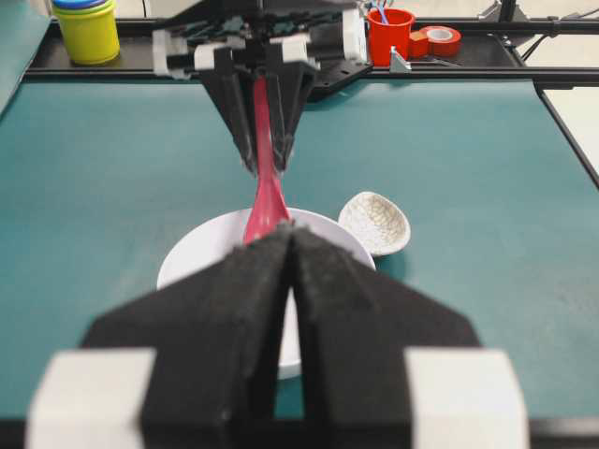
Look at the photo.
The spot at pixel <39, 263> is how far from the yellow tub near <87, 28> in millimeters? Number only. 402
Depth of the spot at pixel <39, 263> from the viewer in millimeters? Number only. 528
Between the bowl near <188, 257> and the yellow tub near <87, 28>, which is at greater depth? yellow tub
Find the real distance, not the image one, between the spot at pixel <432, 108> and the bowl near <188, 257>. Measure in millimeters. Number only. 399
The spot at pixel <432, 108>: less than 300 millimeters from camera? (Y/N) N
